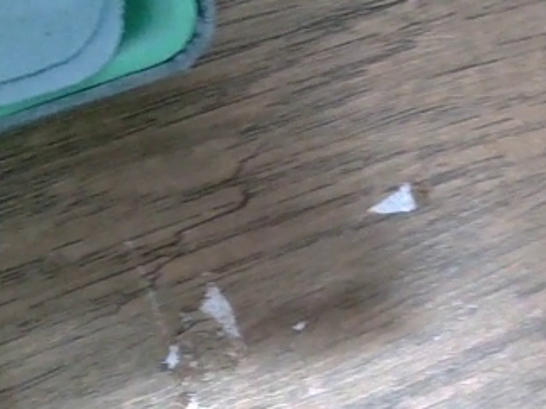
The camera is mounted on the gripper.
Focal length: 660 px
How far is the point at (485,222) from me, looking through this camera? Approximately 12.3 cm
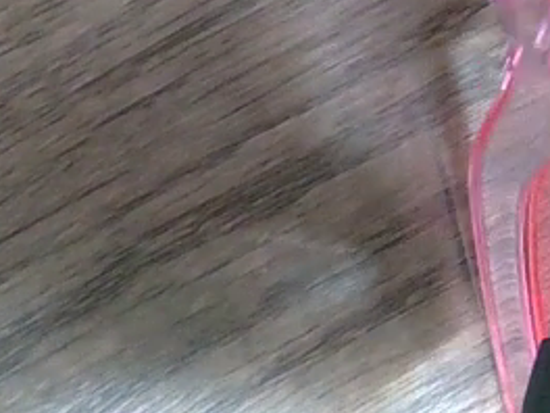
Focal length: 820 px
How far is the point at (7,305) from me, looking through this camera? Approximately 9.8 cm
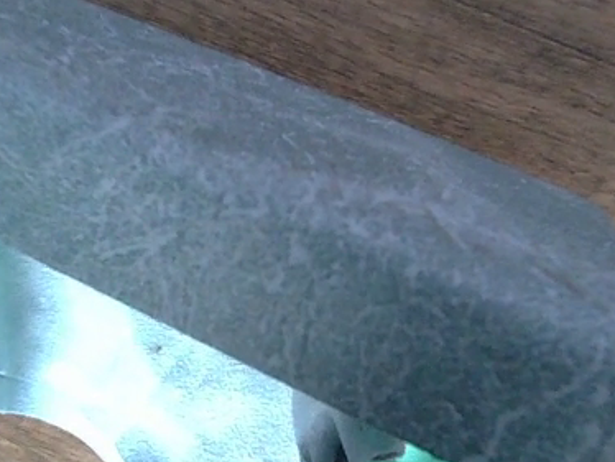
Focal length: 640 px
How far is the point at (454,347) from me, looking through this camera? Approximately 5.2 cm
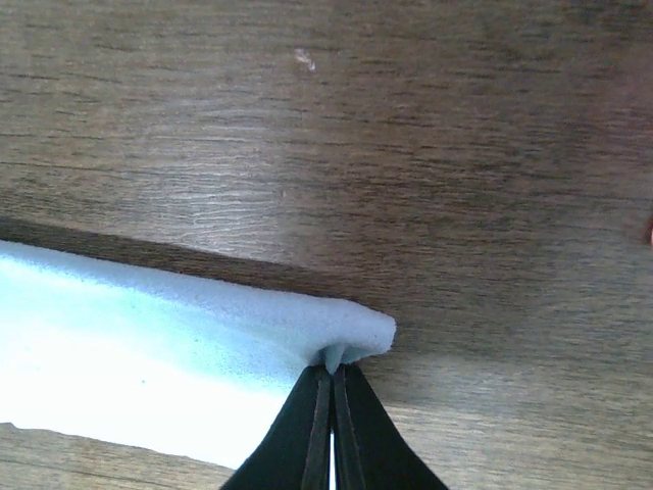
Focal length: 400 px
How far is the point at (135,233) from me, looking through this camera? Approximately 8.5 cm
